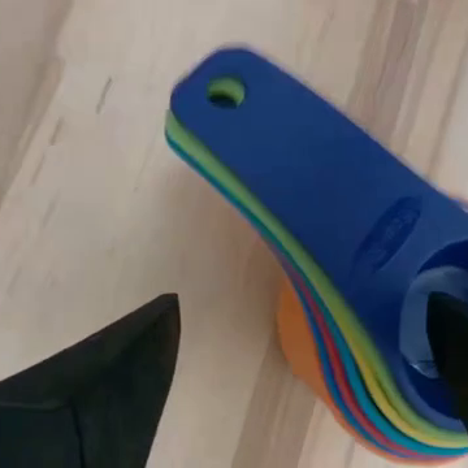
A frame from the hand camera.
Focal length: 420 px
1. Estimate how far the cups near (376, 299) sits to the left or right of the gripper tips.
Close to 0.017 m to the right.
